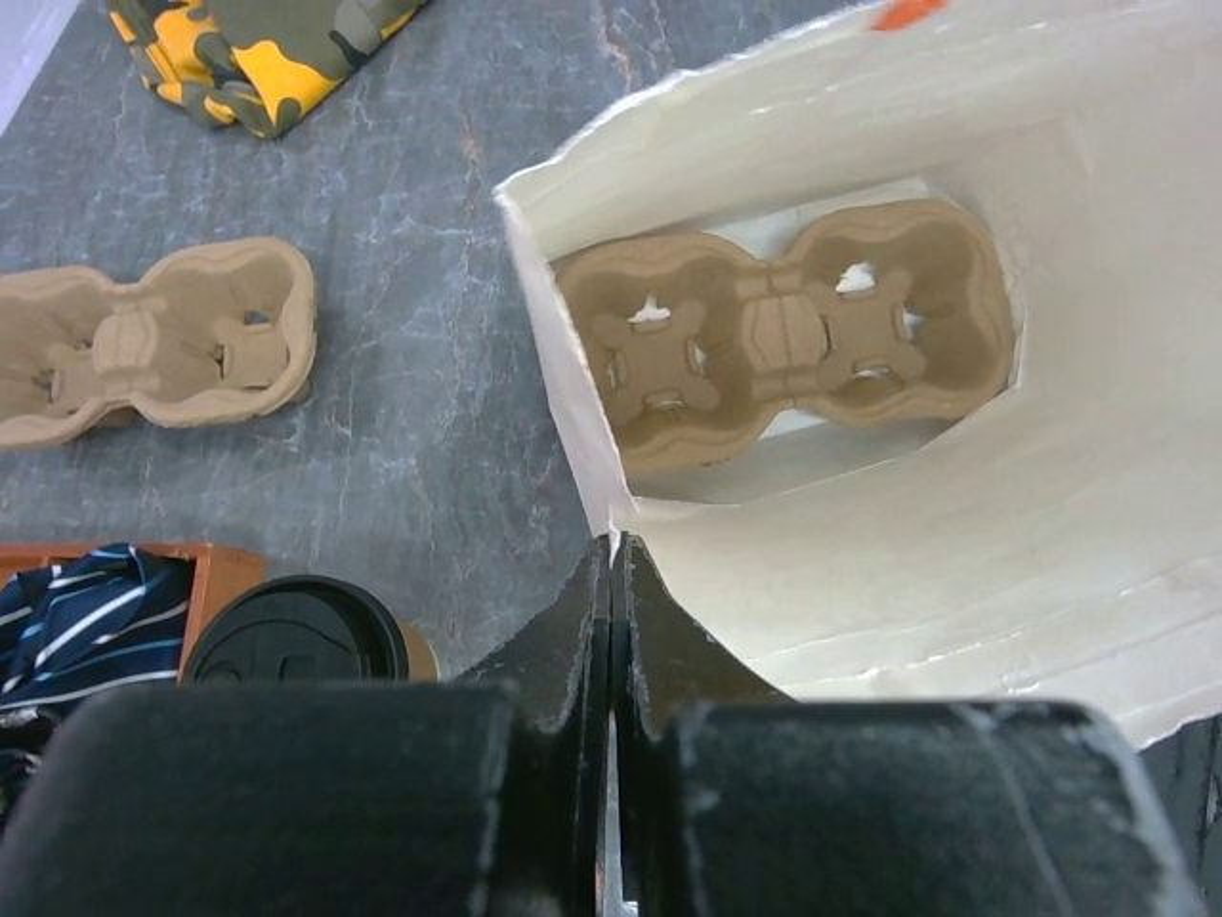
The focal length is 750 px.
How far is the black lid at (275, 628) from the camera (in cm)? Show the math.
Actual size ≈ 7.3 cm
Endpoints: (205, 630), (396, 626)
Size in pixels = √((396 − 205)² + (630 − 626)²) = 191 px
Distance = focal length × actual size ÷ size in pixels = 750 × 7.3 ÷ 191 = 28.7 cm
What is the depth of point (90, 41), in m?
0.529
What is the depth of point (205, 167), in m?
0.488
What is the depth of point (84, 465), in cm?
43.8
